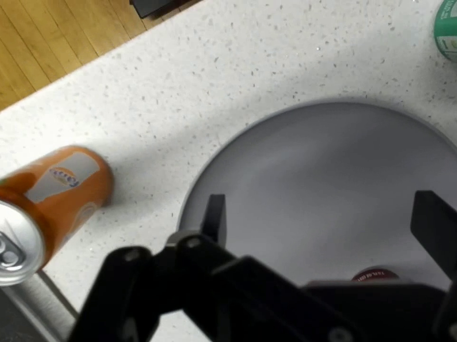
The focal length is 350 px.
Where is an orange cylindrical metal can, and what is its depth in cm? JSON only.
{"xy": [48, 199], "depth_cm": 20.4}
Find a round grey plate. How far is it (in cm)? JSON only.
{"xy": [326, 156], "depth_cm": 28.4}
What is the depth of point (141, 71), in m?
0.264
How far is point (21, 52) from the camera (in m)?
1.063
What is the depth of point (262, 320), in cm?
8.1
